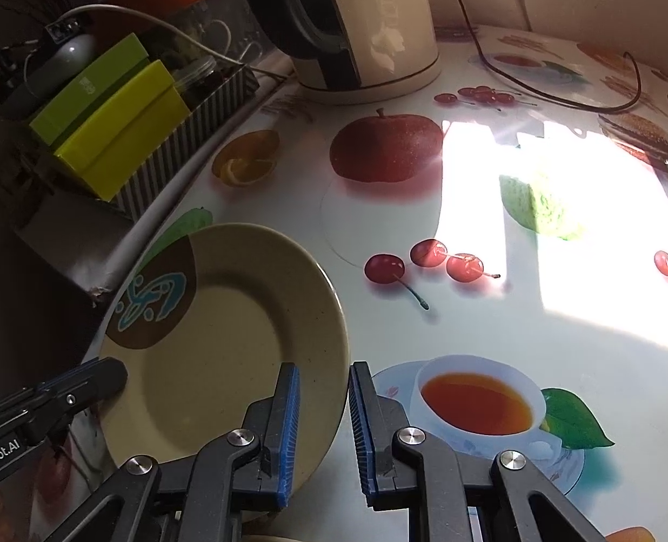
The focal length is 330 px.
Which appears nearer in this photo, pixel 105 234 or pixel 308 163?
pixel 308 163

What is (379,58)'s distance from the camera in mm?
226

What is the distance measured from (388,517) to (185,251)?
0.550 feet

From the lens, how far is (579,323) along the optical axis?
0.125m

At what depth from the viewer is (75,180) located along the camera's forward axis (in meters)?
0.270

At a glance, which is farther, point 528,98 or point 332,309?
point 528,98

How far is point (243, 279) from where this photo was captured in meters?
0.158

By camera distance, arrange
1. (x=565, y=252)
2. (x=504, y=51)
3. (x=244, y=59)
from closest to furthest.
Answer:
(x=565, y=252), (x=504, y=51), (x=244, y=59)

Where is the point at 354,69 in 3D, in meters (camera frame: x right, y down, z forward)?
(0.018, -0.162, 0.232)

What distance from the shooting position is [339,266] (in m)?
0.180

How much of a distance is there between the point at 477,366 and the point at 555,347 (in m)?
0.040

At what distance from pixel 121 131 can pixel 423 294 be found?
316mm

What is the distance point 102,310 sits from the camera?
0.253 meters

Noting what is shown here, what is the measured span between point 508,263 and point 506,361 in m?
0.051

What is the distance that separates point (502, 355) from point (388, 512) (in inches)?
3.30

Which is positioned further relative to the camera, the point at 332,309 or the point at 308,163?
the point at 308,163

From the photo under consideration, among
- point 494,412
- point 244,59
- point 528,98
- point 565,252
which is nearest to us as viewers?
point 494,412

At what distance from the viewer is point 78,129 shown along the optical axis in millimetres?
234

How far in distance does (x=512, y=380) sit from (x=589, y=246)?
8.8 centimetres

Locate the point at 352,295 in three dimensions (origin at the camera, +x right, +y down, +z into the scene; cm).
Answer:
(0.9, 1.2, 16.9)

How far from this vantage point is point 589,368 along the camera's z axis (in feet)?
0.372

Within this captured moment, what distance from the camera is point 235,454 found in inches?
2.68

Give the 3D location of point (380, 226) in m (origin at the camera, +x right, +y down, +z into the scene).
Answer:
(0.026, -0.025, 0.186)
